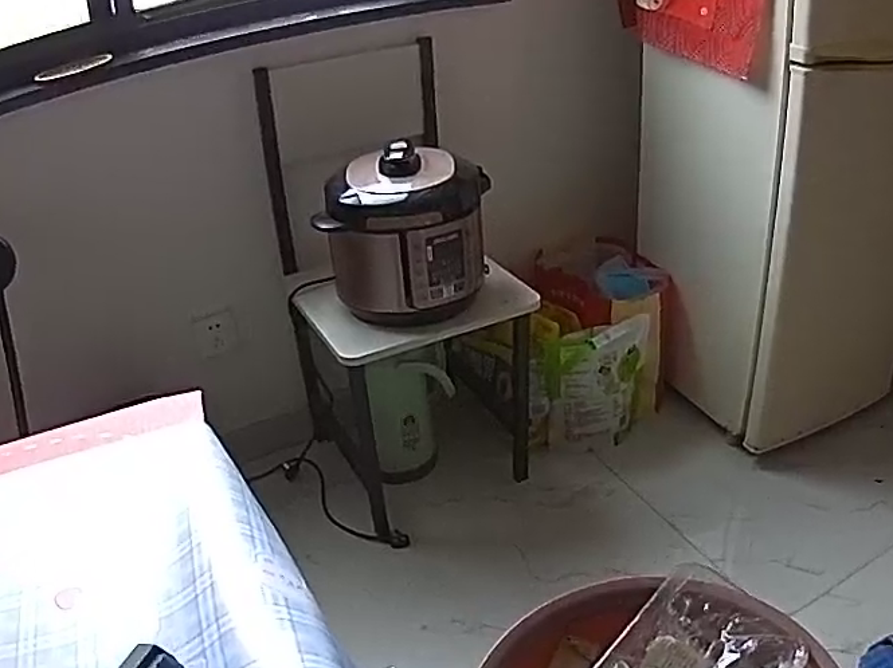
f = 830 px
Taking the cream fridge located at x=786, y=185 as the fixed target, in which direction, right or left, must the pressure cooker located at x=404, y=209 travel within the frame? right
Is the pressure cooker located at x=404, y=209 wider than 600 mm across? No.
